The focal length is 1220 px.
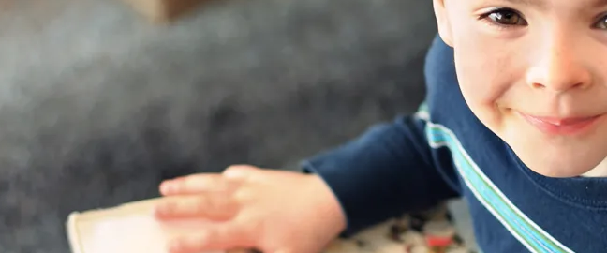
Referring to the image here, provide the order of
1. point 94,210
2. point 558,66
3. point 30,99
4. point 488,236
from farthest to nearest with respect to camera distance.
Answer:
point 30,99
point 94,210
point 488,236
point 558,66

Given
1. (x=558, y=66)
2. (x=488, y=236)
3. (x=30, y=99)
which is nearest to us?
(x=558, y=66)

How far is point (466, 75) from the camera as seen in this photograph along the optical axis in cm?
69

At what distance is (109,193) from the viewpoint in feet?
3.93

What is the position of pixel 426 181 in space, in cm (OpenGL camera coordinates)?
(10, -4, -96)

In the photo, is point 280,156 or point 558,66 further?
point 280,156

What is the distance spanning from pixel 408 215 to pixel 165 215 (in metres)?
0.20

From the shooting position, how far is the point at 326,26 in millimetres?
1377

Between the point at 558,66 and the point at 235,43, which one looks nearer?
the point at 558,66

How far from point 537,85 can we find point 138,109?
704 millimetres

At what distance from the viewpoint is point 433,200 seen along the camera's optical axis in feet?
3.20

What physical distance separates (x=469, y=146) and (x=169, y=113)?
0.51 meters

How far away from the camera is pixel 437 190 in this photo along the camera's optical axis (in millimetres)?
969

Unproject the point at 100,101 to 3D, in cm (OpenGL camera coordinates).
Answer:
(-22, 3, -130)

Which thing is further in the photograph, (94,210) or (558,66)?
(94,210)

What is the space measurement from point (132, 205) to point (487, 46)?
0.43 m

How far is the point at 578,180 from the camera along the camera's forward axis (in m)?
0.73

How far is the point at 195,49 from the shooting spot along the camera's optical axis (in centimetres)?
136

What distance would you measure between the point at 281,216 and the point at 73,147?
385 millimetres

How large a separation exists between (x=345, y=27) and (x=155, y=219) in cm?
47

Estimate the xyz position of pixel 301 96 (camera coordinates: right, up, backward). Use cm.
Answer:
(0, 3, -130)

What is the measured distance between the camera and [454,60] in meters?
0.78

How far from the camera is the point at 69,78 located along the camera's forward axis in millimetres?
1330
